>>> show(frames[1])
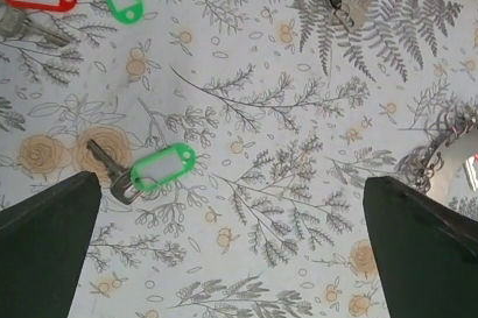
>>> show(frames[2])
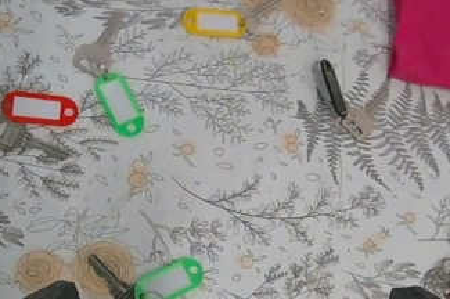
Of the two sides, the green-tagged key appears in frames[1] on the left.
